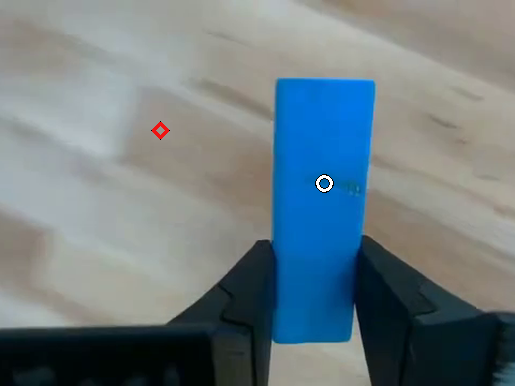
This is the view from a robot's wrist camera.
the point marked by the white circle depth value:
88 millimeters.
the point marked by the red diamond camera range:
158 millimeters.
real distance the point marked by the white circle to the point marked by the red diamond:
96 millimeters.
